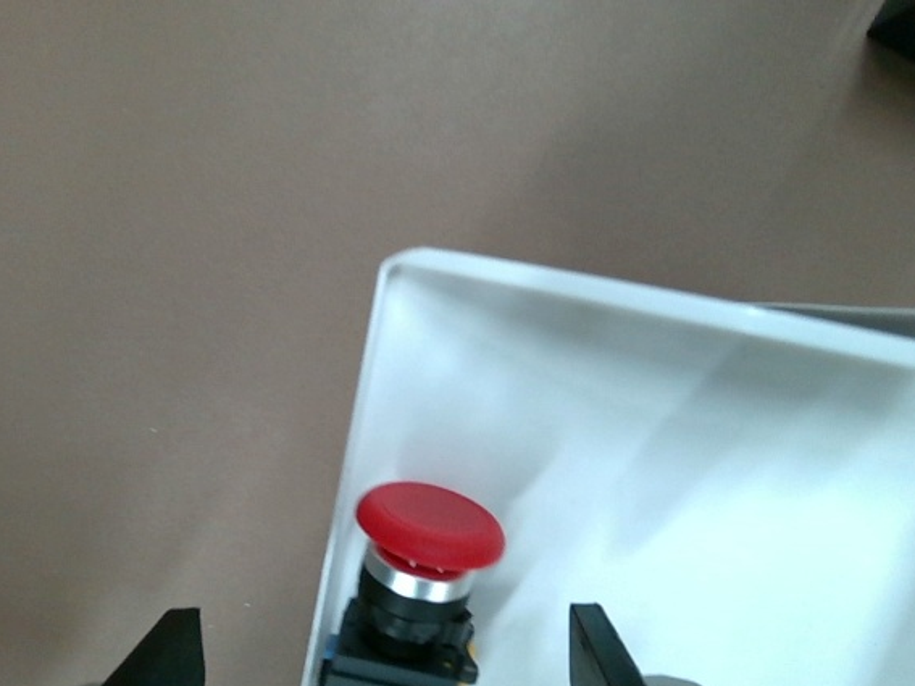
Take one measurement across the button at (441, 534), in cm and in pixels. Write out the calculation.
Actual span ≈ 3.8 cm
Edge pixels: (357, 509), (503, 552)
Span in pixels = √((503 - 357)² + (552 - 509)²) = 152 px
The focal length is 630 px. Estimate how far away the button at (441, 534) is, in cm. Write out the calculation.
Distance from the camera = focal length · actual span / span in pixels = 630 · 3.8 / 152 = 15.8 cm
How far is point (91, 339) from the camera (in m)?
0.315
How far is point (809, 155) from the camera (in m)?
0.298
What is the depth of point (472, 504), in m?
0.167
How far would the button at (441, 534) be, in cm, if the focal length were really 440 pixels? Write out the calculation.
Distance from the camera = focal length · actual span / span in pixels = 440 · 3.8 / 152 = 11.0 cm
